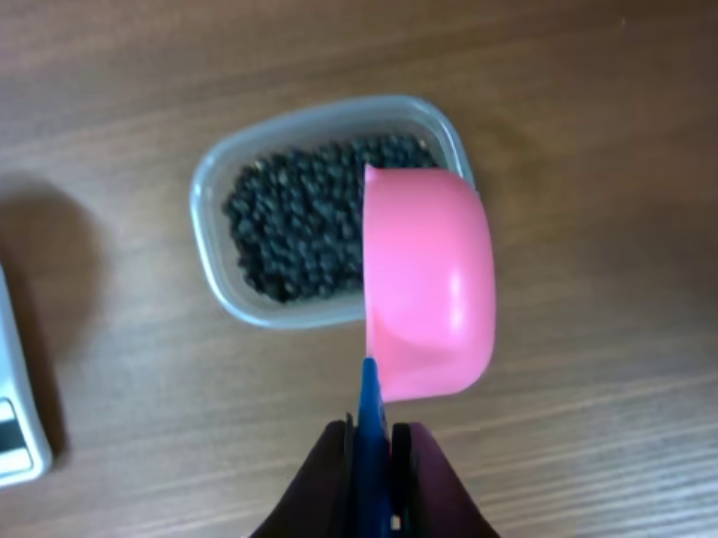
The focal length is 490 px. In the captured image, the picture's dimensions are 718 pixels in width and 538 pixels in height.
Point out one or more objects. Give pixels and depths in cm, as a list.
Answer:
- pink plastic scoop [425,284]: 12.1 cm

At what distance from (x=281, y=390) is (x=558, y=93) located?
290 mm

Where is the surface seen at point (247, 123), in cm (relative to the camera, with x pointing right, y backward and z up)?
(-8.1, -35.7, 10.6)

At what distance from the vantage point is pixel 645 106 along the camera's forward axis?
13.00 inches

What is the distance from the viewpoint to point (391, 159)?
30.1cm

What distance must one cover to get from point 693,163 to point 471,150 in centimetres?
15.5

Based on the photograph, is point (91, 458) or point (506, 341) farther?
point (91, 458)

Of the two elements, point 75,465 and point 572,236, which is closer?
point 572,236

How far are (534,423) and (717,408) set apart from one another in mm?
127

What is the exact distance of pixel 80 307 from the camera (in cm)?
36.8

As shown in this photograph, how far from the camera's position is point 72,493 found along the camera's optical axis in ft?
1.211

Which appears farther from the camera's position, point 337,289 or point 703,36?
point 703,36

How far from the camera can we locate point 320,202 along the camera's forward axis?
295mm

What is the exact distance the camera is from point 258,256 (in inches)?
12.08

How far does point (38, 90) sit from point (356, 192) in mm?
267

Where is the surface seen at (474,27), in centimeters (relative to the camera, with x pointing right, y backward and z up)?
(8.3, -34.1, 17.2)

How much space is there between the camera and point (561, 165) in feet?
1.100

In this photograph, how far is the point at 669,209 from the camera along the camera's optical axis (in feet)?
1.077
